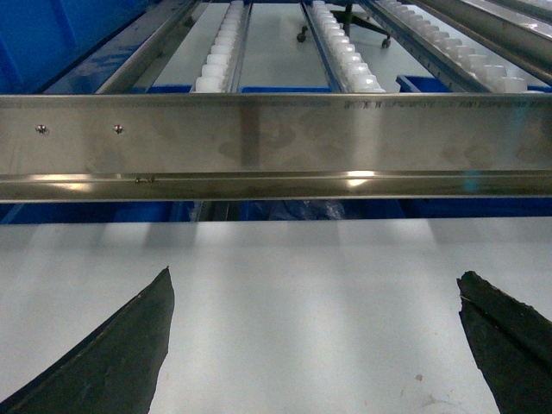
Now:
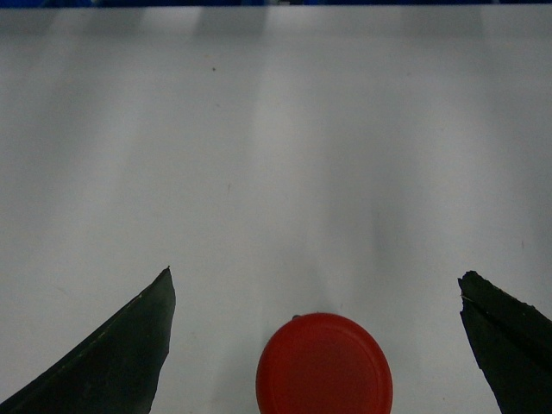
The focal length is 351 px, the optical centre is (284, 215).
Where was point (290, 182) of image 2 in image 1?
[210, 367]
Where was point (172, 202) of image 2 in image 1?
hidden
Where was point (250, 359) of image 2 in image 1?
out of view
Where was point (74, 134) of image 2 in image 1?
[43, 336]
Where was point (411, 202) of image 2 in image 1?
[294, 376]
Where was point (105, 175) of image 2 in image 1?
hidden
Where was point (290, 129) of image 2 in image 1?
[211, 323]
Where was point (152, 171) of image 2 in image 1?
hidden
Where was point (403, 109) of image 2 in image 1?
[288, 303]
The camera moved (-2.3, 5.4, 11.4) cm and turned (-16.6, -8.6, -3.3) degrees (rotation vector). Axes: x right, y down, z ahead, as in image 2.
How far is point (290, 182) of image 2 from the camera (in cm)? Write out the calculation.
Match in image 1: (210, 367)
Lens distortion: small
Corrected for the turn = (210, 367) rotated by (16.6, 8.6, 3.3) degrees = (262, 253)
Shift in y = 253 − 182 = 71 px
Pixels from centre = 253 − 215 = 38 px
Depth = (focal length × move down − pixels from centre × move ahead) / shift = (351 × 5.4 − 38 × 11.4) / 71 = (1895.4 − 433.2) / 71 = 1462.2 / 71 = 20.6 cm
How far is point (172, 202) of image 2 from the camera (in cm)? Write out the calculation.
Match in image 1: hidden, so can't triangulate
Depth by eye ≈ 20.5 cm
